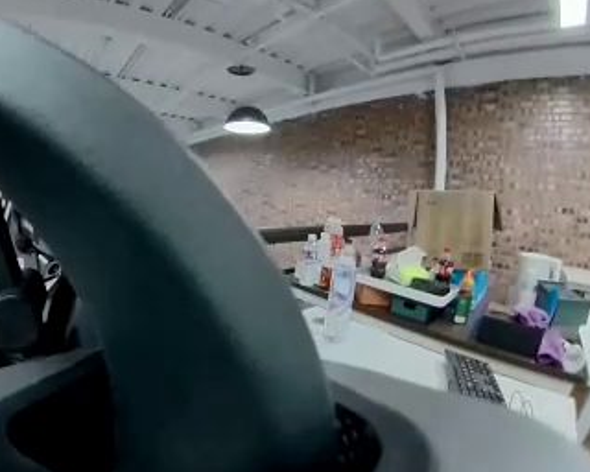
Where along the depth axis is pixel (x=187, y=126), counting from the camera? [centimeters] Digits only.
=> 543.5
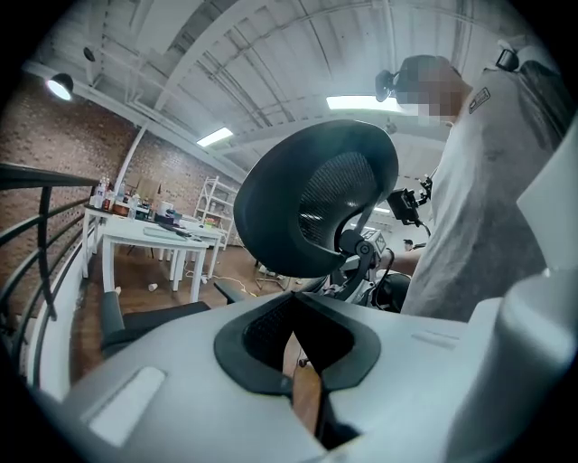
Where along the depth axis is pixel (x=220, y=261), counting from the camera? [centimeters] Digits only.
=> 294.8
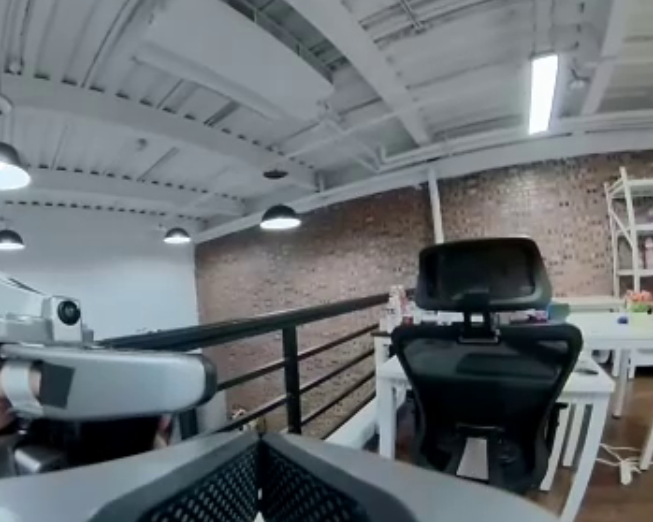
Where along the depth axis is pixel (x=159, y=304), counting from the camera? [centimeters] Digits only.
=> 552.9
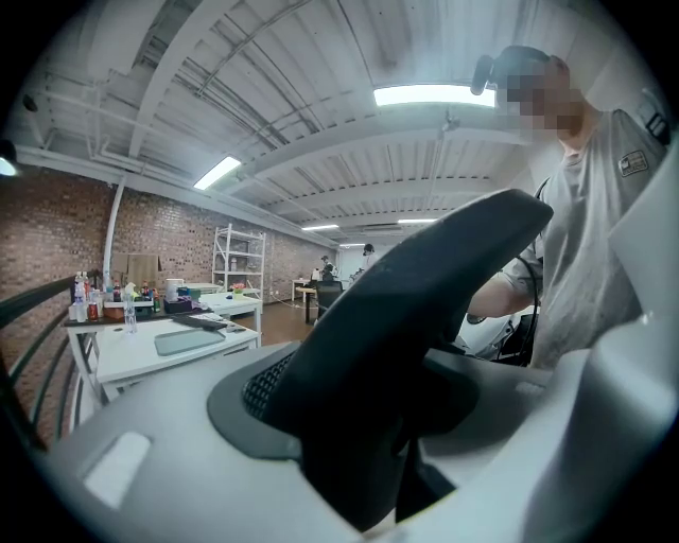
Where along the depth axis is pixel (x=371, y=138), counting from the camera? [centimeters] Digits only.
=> 154.4
